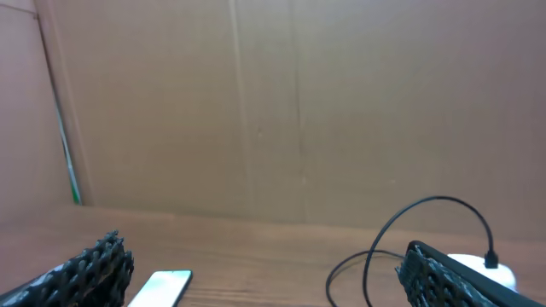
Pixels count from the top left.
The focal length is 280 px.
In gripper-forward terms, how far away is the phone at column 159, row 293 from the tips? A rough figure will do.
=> 24 cm
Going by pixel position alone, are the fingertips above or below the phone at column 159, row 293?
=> above
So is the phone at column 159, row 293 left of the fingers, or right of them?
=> left
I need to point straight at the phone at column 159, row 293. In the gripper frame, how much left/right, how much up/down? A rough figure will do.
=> 18 cm to the left / 32 cm down
